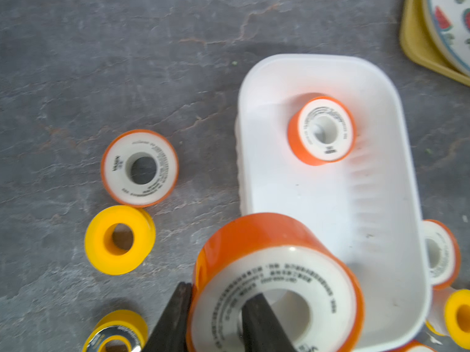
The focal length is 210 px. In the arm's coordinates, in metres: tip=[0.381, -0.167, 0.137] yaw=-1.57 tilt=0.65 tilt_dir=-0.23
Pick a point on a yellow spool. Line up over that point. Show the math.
Yellow spool: pixel (112, 260)
Going straight down, the gripper lands at: (216, 290)
Gap right in the picture ≈ -0.077 m
Gap up in the picture ≈ -0.007 m, after correcting for the viewing angle (in raw pixels, the point is above the landing spot)
Picture right, in the arm's axes = (cos(yaw), sin(yaw)) = (cos(-1.57), sin(-1.57)) = (0.001, -1.000)
Picture up, in the arm's axes = (-sin(yaw), cos(yaw)) = (1.000, 0.001)
Move = gap right * picture right + gap up * picture up = -0.077 * (0.001, -1.000) + (-0.007) * (1.000, 0.001) = (-0.007, 0.077) m
Goal = tip + move = (0.381, -0.167) + (-0.007, 0.077) = (0.374, -0.090) m
Length of the move = sqrt((-0.007)^2 + 0.077^2) = 0.077 m
Lined up before the move (within 0.02 m)? 0.077 >= 0.02, so no
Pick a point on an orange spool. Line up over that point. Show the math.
Orange spool: pixel (321, 127)
Going straight down, the gripper lands at: (216, 290)
Gap right in the picture ≈ 0.138 m
Gap up in the picture ≈ 0.119 m
Picture right, in the arm's axes = (cos(yaw), sin(yaw)) = (cos(-1.57), sin(-1.57)) = (0.001, -1.000)
Picture up, in the arm's axes = (-sin(yaw), cos(yaw)) = (1.000, 0.001)
Move = gap right * picture right + gap up * picture up = 0.138 * (0.001, -1.000) + 0.119 * (1.000, 0.001) = (0.119, -0.138) m
Goal = tip + move = (0.381, -0.167) + (0.119, -0.138) = (0.500, -0.305) m
Length of the move = sqrt(0.119^2 + (-0.138)^2) = 0.182 m
Lined up before the move (within 0.02 m)? 0.182 >= 0.02, so no
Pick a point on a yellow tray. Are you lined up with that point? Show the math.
Yellow tray: pixel (417, 44)
Going straight down, the gripper lands at: (216, 290)
Gap right in the picture ≈ 0.301 m
Gap up in the picture ≈ 0.243 m
Picture right, in the arm's axes = (cos(yaw), sin(yaw)) = (cos(-1.57), sin(-1.57)) = (0.001, -1.000)
Picture up, in the arm's axes = (-sin(yaw), cos(yaw)) = (1.000, 0.001)
Move = gap right * picture right + gap up * picture up = 0.301 * (0.001, -1.000) + 0.243 * (1.000, 0.001) = (0.243, -0.301) m
Goal = tip + move = (0.381, -0.167) + (0.243, -0.301) = (0.624, -0.468) m
Length of the move = sqrt(0.243^2 + (-0.301)^2) = 0.387 m
Lined up (within 0.02 m)? 0.387 >= 0.02, so no
